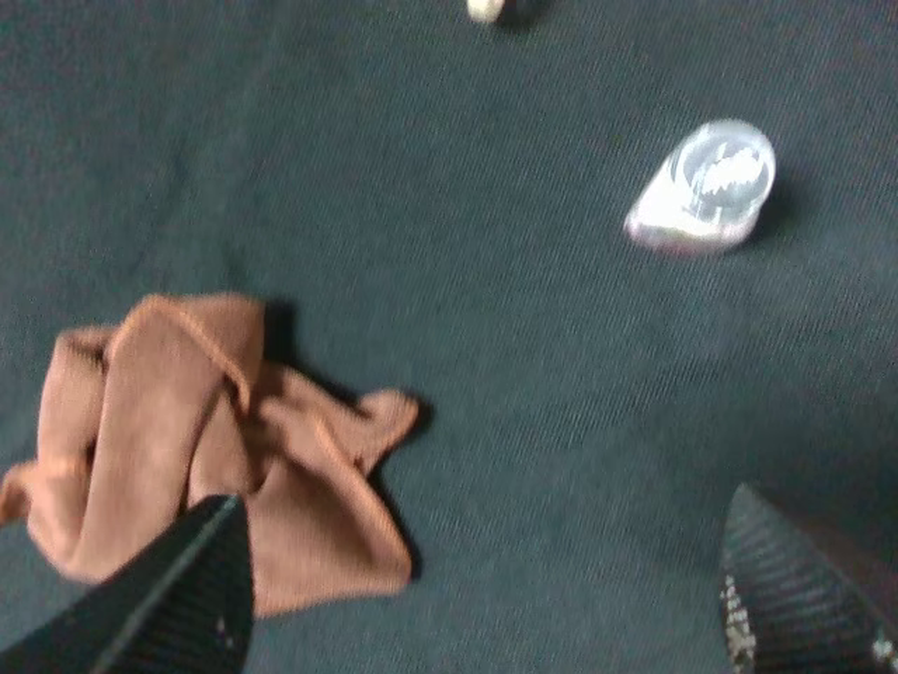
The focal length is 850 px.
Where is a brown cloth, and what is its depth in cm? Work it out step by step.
Pixel: (166, 413)
Edge pixels: (39, 414), (365, 478)
Apparent size = √((365 − 39)² + (478 − 414)²) = 332 px
Physical size ≈ 12.6 cm
Distance = focal length × physical size ÷ apparent size = 850 × 12.6 ÷ 332 = 32.3 cm
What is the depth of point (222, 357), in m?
0.327
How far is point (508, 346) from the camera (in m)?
0.361
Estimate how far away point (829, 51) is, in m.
0.354
